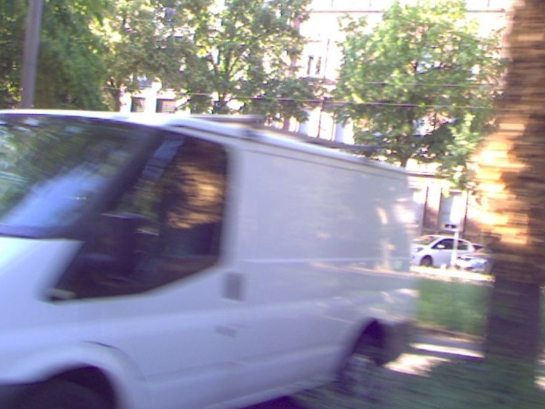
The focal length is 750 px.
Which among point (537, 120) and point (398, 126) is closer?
point (537, 120)

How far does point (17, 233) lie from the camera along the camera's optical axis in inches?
131

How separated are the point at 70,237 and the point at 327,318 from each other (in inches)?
90.3

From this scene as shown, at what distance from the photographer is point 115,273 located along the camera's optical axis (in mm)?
3460

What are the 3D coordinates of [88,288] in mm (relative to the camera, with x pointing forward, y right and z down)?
(3440, -831, 369)

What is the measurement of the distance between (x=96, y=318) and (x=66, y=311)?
16 centimetres

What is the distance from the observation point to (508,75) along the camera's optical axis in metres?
4.57

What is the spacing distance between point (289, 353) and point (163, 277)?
1297 mm

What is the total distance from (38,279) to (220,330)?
1.23m

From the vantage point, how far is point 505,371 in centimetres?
432

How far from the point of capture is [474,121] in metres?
29.5

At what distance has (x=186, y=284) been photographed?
4048 millimetres

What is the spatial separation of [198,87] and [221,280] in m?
28.6

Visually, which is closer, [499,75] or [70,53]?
[499,75]

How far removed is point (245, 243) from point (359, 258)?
1424 mm

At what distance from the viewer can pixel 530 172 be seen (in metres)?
4.42

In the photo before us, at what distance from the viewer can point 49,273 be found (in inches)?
132

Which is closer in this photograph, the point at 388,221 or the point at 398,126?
the point at 388,221

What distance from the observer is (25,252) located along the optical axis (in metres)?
3.32

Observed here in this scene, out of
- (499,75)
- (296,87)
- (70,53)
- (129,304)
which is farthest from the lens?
(296,87)

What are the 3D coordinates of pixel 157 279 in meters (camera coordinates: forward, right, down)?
(3.87, -0.59, 0.37)

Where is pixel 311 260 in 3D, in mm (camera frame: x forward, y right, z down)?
(5001, 262, 361)

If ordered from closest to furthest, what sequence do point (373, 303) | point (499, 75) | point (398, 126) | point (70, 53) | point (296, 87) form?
point (499, 75)
point (373, 303)
point (70, 53)
point (398, 126)
point (296, 87)
